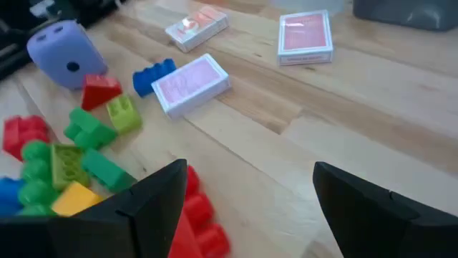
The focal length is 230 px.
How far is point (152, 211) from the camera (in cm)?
6.9
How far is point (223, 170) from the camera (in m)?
0.238
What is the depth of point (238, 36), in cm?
37.1
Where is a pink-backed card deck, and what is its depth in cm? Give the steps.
Position in the image: (305, 47)
Edge pixels: (279, 39), (331, 35)
Span in the image = sqrt((331 - 279)^2 + (39 - 35)^2) = 52 px
True span ≈ 6.5 cm
Distance from the camera = focal length * true span / span in the image = 230 * 6.5 / 52 = 28.8 cm
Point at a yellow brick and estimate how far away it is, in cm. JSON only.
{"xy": [79, 198], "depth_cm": 22.2}
